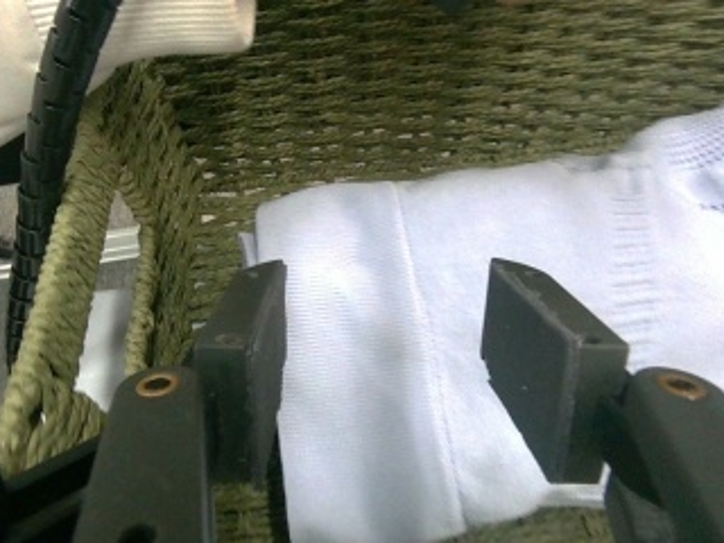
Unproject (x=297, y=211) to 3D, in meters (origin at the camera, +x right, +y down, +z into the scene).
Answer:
(-0.025, -0.023, 0.185)

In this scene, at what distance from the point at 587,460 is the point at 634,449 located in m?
0.011

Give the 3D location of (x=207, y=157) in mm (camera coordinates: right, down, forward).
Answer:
(-89, -66, 279)

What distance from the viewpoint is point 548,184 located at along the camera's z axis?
0.187 meters

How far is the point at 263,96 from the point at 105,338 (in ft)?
0.483

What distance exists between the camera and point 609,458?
73 millimetres

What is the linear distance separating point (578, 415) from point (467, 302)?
9.5cm

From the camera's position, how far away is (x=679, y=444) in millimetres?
57

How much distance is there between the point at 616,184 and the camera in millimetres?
192

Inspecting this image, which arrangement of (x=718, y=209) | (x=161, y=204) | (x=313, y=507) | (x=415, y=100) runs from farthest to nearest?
(x=415, y=100)
(x=161, y=204)
(x=718, y=209)
(x=313, y=507)

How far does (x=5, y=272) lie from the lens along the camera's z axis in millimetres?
1065

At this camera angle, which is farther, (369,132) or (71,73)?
(369,132)

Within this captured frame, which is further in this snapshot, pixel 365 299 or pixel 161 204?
pixel 161 204

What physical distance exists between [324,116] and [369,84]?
3.0 cm

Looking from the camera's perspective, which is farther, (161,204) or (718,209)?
(161,204)

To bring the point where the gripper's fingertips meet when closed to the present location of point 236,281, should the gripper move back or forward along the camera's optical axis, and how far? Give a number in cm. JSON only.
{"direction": "back", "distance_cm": 1.8}

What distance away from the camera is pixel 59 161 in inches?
5.72

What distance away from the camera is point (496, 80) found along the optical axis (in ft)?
0.867

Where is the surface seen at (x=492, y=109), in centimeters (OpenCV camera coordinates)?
(7.3, -9.1, 27.9)

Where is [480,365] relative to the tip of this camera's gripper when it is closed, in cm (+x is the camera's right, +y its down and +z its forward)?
(3.5, 2.5, 5.2)

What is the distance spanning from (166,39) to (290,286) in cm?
9.1

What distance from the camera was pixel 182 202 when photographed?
9.96 inches

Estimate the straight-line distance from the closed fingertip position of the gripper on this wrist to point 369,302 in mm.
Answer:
58

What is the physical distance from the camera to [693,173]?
0.678ft

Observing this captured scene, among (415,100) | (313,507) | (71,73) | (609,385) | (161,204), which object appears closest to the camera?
(609,385)

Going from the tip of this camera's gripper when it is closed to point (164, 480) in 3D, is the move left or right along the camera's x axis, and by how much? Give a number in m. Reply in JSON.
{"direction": "left", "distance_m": 0.025}

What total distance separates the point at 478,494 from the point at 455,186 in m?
0.106
